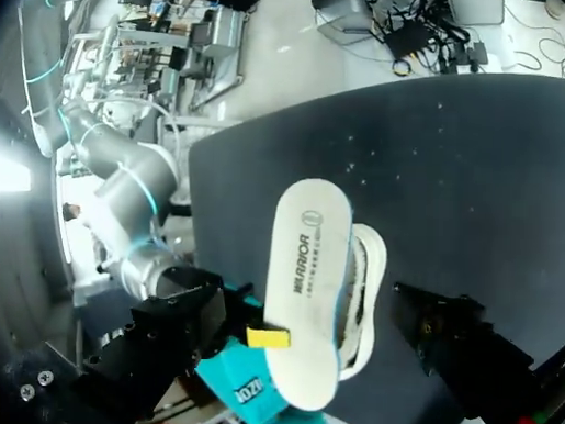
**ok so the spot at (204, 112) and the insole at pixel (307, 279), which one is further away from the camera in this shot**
The spot at (204, 112) is the farther one.

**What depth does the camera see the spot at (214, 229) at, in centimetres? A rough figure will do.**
That's 60 centimetres.

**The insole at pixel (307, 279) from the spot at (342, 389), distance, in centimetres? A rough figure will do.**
36 centimetres

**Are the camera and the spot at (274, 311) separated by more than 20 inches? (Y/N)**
N

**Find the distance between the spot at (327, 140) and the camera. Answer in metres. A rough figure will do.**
Looks like 0.31 metres.

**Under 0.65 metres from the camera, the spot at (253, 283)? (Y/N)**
Y

